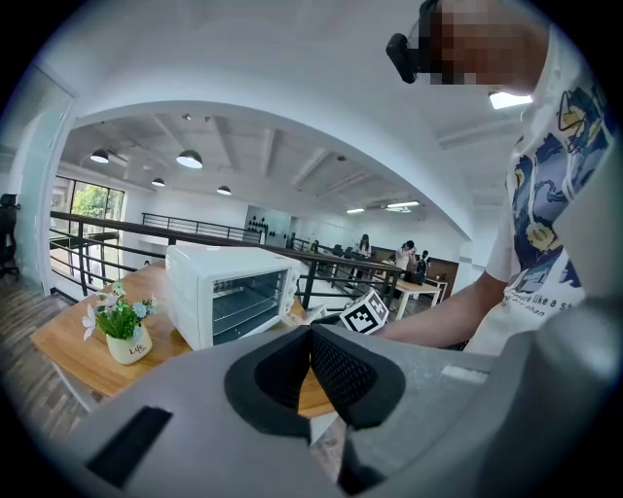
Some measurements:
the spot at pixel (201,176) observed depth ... 463 cm
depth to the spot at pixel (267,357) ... 6 cm
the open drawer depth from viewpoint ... Not in the image
